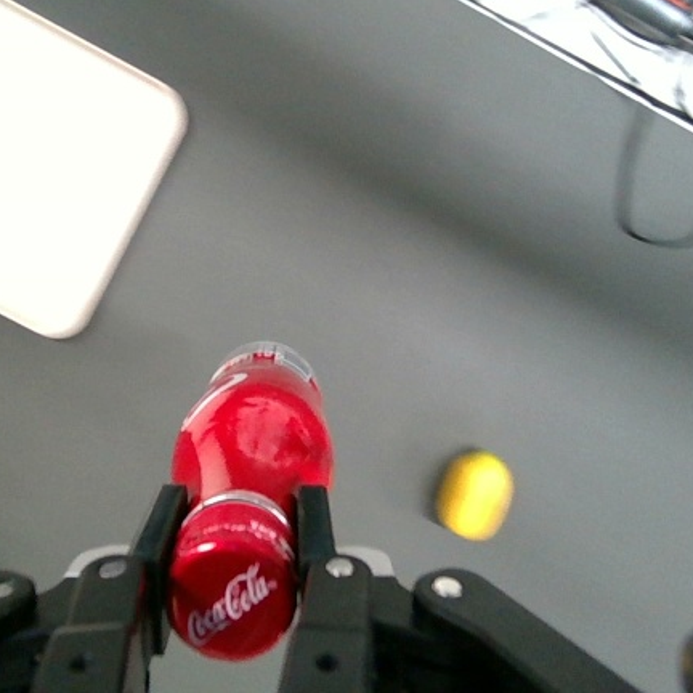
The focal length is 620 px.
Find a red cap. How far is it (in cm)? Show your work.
Position in the image: (230, 576)
Edges: (170, 575), (294, 575)
Span in the image = 294 − 170 = 124 px
Physical span ≈ 2.3 cm
Depth = focal length × physical span ÷ span in the image = 620 × 2.3 ÷ 124 = 11.5 cm
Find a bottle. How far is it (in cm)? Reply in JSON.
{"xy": [252, 443], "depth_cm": 15.6}
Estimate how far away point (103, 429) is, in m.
0.61
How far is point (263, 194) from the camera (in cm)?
59.6
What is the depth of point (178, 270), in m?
0.60
